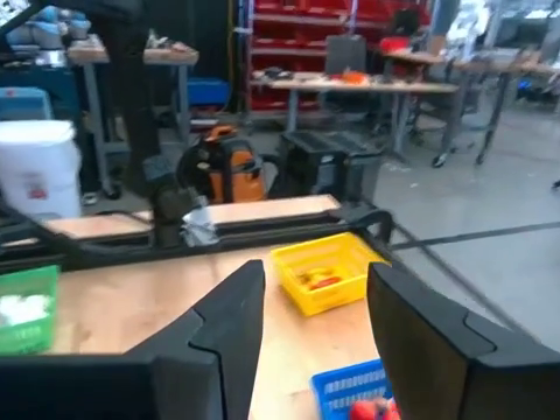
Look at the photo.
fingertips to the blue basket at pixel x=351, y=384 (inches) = 13.8
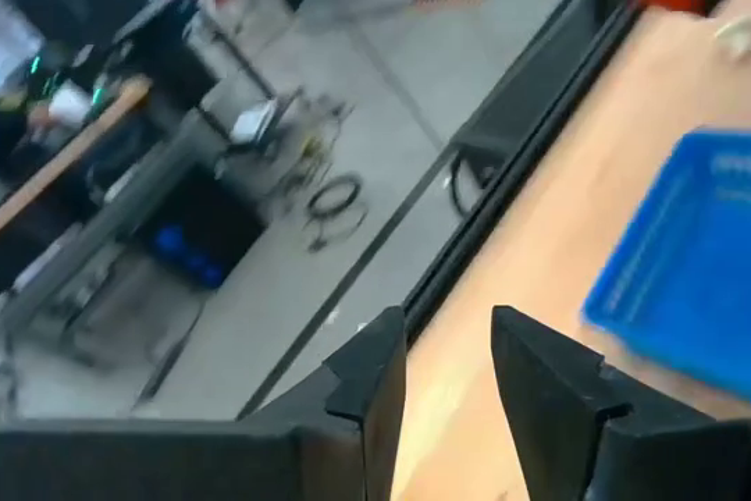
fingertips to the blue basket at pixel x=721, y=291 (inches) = 9.7
